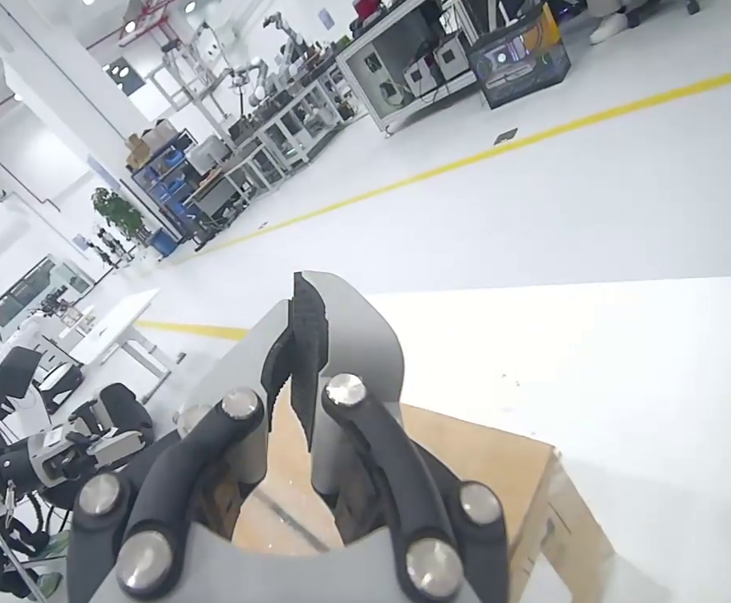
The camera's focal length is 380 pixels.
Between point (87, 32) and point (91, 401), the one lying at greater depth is point (87, 32).
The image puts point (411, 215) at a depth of 7.5 ft.
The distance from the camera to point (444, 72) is 10.1 ft.
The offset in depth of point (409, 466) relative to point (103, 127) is -15.9 ft.
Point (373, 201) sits 9.1 ft from the camera.
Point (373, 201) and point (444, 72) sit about 4.1 ft from each other.
